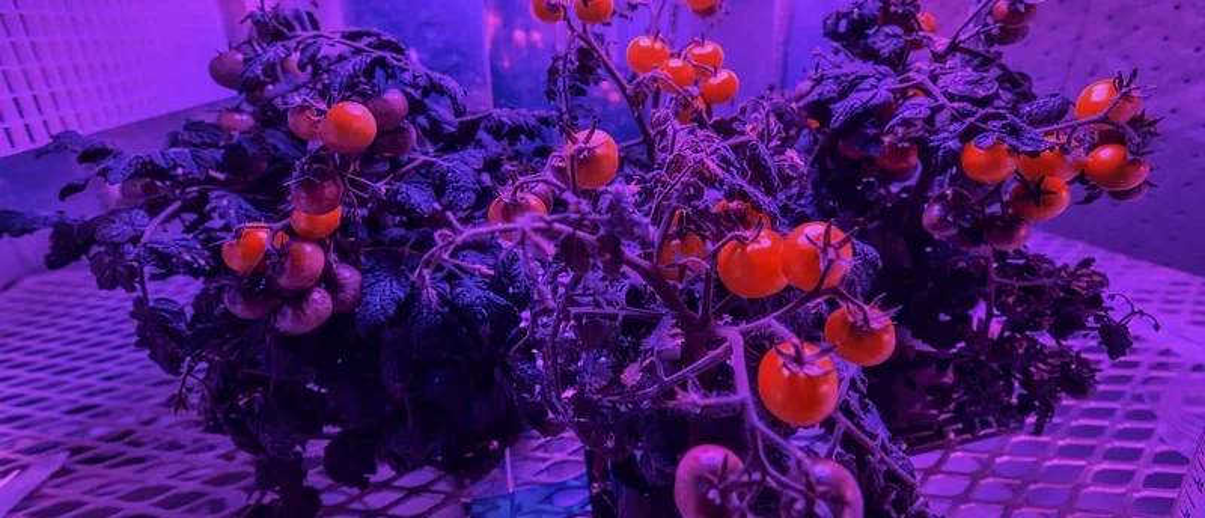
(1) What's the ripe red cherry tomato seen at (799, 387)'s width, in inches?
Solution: 0.9 inches
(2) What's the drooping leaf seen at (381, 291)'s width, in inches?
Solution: 0.8 inches
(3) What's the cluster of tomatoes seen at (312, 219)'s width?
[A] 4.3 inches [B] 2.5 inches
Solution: B
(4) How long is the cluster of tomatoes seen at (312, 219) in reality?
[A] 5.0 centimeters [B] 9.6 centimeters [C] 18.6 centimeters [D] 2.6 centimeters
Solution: B
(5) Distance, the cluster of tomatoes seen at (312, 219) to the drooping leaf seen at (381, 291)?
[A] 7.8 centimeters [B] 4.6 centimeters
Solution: B
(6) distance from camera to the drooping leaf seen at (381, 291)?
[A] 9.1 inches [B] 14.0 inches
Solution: B
